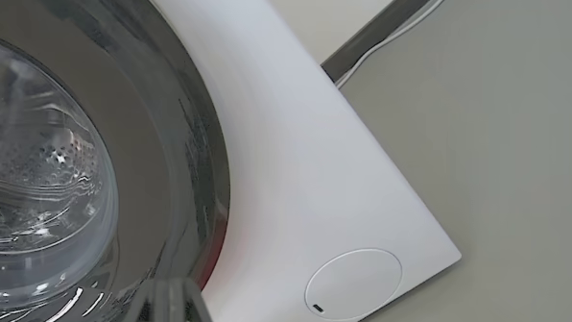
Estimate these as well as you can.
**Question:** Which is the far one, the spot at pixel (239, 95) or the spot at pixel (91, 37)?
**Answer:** The spot at pixel (239, 95)

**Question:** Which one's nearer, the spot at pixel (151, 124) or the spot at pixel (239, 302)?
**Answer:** The spot at pixel (151, 124)

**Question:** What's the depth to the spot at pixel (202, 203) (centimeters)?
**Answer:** 37.5 centimeters

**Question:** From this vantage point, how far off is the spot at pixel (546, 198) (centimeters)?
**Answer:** 54.5 centimeters

